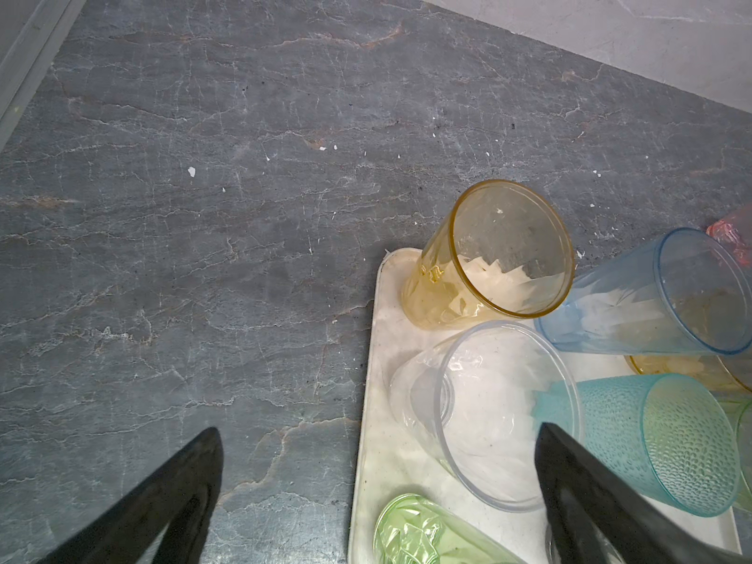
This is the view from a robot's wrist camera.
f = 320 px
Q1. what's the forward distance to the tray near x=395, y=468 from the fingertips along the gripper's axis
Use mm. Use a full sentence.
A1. For the fingertips to be even with the tray near x=395, y=468, the arm must advance 105 mm.

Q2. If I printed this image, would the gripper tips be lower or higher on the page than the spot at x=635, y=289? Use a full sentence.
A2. In the image, the gripper tips appear lower than the spot at x=635, y=289.

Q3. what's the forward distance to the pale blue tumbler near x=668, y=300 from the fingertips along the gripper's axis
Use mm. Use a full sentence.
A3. For the fingertips to be even with the pale blue tumbler near x=668, y=300, the arm must advance 112 mm.

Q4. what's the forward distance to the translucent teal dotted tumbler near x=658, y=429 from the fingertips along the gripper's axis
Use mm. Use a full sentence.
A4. For the fingertips to be even with the translucent teal dotted tumbler near x=658, y=429, the arm must advance 77 mm.

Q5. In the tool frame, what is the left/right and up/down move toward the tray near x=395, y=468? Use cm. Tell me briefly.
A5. Move the gripper 1.3 cm right and 17.3 cm down.

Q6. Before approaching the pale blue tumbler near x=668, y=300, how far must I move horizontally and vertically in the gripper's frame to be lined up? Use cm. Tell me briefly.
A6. Shift 18.7 cm right and 2.2 cm down.

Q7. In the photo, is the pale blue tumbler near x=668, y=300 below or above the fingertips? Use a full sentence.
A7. In the photo, the pale blue tumbler near x=668, y=300 is above the fingertips.

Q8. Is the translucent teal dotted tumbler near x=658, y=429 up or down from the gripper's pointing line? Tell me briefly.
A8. You'd move down.

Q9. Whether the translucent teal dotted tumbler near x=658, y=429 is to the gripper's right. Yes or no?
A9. yes

